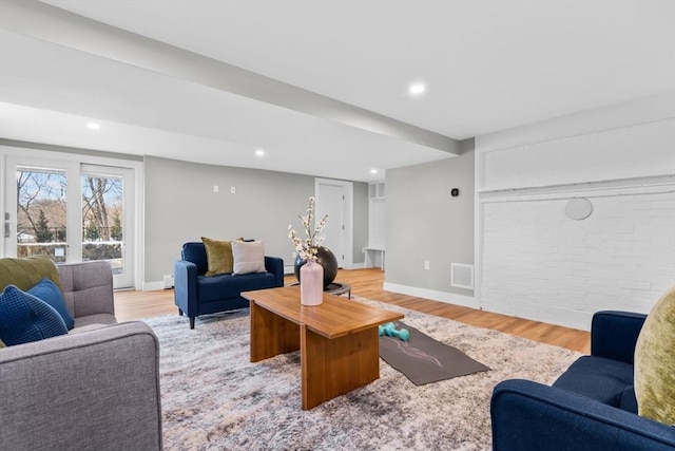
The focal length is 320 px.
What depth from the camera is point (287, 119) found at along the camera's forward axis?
2.93m

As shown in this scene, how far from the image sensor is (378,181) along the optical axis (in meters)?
7.59

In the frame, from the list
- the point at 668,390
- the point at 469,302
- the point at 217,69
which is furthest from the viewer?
the point at 469,302

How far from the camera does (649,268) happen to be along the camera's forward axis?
293 centimetres

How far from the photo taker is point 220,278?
343cm

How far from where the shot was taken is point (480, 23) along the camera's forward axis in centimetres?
188

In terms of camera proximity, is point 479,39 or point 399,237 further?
point 399,237

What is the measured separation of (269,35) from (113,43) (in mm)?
921

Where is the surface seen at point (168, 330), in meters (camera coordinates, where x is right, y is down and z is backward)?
(-1.66, 1.03, -3.16)

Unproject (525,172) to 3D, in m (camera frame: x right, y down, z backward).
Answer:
(2.17, -0.61, -3.71)

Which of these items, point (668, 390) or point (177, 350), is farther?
point (177, 350)

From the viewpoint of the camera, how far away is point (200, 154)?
16.2 feet

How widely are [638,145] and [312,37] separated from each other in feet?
10.3

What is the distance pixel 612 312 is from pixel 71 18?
328 cm

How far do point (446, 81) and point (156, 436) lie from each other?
2.82 m

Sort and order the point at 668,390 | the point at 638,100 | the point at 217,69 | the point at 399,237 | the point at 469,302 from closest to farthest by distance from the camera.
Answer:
the point at 668,390 < the point at 217,69 < the point at 638,100 < the point at 469,302 < the point at 399,237

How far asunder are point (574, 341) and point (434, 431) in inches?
82.7

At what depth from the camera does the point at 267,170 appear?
6.31 m

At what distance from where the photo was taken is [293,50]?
2.15 meters

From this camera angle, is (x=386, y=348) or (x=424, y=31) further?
(x=386, y=348)

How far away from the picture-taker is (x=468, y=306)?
4.15 m

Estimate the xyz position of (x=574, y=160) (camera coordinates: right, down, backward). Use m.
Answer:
(2.47, -0.68, -3.36)

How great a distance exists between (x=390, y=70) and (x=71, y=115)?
3.14 meters
